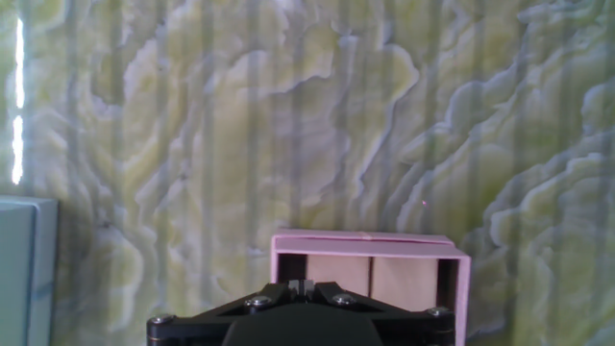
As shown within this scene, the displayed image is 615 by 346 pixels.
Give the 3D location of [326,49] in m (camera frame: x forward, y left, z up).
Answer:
(0.385, -0.014, 0.106)

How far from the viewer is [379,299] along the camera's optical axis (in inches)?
13.37

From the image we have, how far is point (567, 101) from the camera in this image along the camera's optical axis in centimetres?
39.1

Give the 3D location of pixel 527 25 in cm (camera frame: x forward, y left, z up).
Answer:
(38.6, -19.2, 12.7)

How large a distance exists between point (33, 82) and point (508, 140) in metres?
0.43

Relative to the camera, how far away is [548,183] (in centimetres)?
39.5

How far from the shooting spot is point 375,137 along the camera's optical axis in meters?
0.39

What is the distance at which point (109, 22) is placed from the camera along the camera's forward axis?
382mm

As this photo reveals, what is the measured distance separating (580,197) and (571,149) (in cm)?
4.5

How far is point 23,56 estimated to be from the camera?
38.3 centimetres

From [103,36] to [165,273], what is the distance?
21.8 cm

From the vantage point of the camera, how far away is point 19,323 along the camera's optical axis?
1.152ft

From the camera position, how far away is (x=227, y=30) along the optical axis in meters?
0.38

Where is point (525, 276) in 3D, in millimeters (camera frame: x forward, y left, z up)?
(400, -197, -98)

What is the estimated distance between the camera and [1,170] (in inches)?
15.33

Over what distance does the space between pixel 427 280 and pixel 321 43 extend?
21.8 centimetres

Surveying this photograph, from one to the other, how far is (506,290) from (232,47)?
0.33 m

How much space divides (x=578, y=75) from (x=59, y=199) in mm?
478
